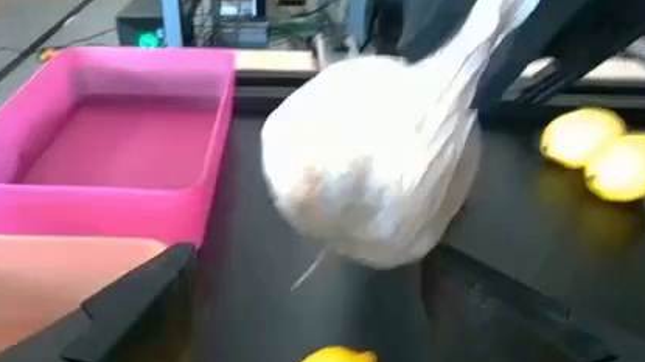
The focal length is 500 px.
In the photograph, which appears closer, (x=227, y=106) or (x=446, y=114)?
(x=446, y=114)

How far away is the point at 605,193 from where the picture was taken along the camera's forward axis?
0.445 meters

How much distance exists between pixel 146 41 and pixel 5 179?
1711mm

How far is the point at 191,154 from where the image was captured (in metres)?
0.467

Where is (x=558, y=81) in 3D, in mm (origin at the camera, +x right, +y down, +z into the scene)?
(245, -104, 554)

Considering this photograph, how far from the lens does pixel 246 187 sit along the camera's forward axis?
1.424ft

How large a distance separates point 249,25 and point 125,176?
226.0 cm

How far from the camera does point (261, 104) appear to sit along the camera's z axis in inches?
21.68

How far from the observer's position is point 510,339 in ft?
0.253

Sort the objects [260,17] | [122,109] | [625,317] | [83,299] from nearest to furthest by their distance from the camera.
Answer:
[83,299] → [625,317] → [122,109] → [260,17]

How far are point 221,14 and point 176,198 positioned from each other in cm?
251.6

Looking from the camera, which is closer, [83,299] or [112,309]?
[112,309]

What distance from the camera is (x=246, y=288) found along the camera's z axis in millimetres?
340

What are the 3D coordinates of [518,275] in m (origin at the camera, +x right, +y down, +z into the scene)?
(0.136, 0.067, 0.371)

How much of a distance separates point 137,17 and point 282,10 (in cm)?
100.9

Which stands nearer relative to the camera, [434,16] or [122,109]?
[434,16]

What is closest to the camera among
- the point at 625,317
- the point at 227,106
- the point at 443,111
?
the point at 443,111

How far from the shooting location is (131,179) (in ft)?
1.409

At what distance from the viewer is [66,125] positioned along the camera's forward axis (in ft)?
1.636

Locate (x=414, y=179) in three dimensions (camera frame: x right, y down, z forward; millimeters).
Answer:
(16, 0, 95)

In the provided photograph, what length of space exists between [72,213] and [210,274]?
10.2 centimetres

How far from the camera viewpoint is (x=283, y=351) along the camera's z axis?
30.2 centimetres

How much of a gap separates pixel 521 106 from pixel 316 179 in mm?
515
